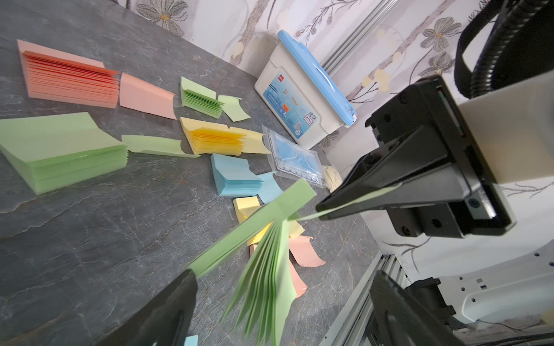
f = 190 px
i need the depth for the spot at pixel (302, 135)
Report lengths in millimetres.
Around 629 millimetres.
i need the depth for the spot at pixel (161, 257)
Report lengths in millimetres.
Around 218 millimetres.
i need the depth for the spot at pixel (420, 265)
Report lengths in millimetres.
Around 686 millimetres.
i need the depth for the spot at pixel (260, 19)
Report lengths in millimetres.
Around 589 millimetres.
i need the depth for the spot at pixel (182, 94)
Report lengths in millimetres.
Around 384 millimetres.
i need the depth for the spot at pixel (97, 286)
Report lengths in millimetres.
Around 173 millimetres.
